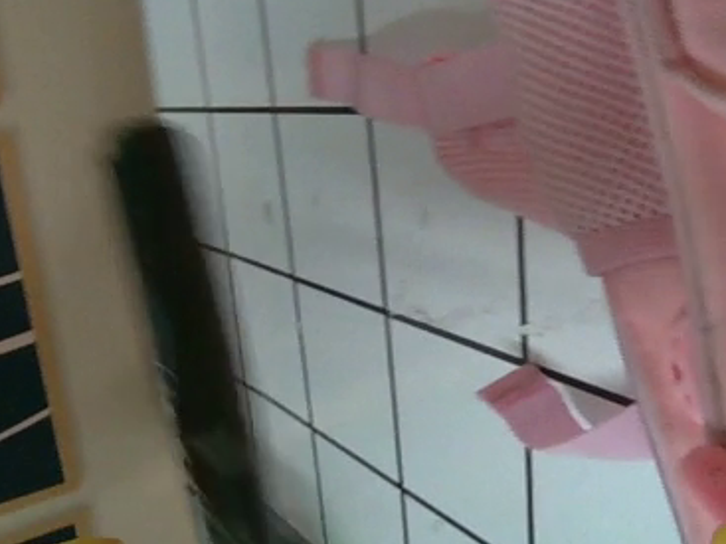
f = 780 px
[INFO] dist the surface at [38, 477] to the surface at [171, 181]: 662 mm
[INFO] the surface at [384, 151] to the surface at [380, 214] straight line: 32 mm
[INFO] estimated depth of the surface at [129, 539]: 766 mm
[INFO] the surface at [28, 12] or the surface at [384, 151] in front: the surface at [384, 151]
[INFO] distance from camera to the surface at [171, 181]: 129 mm
[INFO] the surface at [307, 149] to the surface at [129, 539] dist: 510 mm
